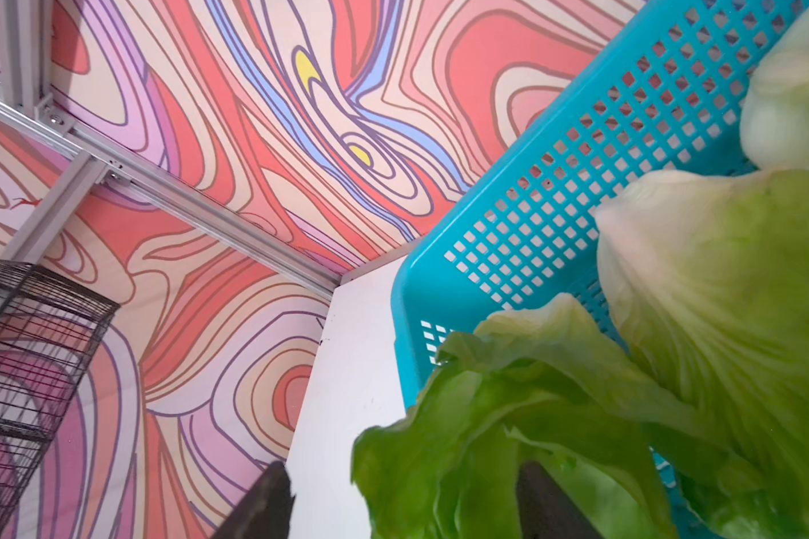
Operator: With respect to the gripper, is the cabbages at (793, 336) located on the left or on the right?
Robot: right
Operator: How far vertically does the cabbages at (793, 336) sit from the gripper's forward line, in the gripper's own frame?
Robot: 16 mm up
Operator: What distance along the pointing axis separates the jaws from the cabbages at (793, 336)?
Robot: ~35 mm
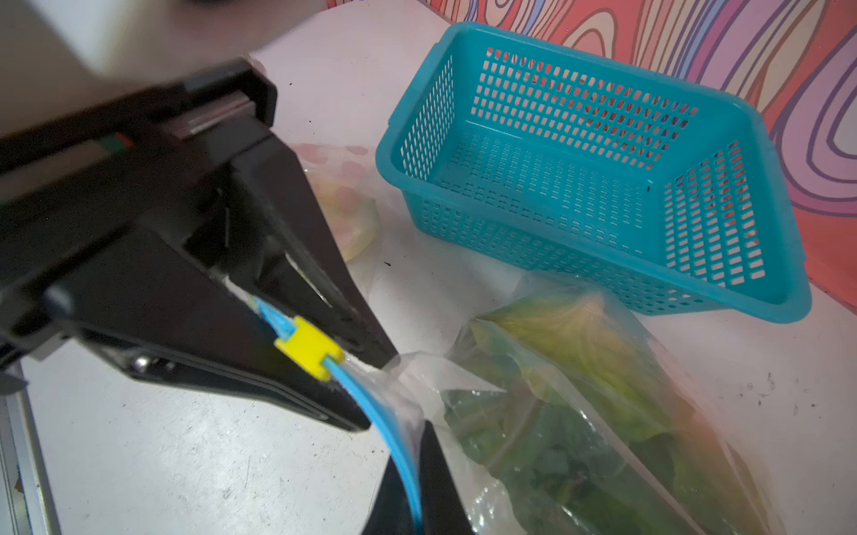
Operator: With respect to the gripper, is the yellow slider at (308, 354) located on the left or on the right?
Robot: left
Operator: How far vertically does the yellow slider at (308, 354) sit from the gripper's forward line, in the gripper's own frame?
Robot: 31 mm up
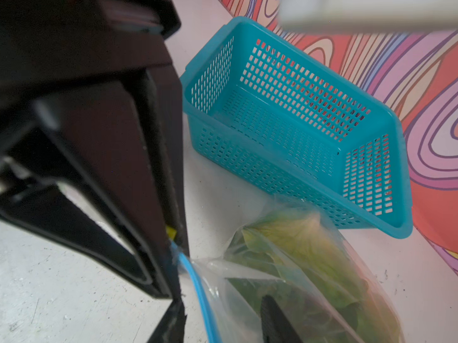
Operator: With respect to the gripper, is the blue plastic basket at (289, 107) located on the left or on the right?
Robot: right
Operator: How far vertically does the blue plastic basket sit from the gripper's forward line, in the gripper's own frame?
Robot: 29 mm up
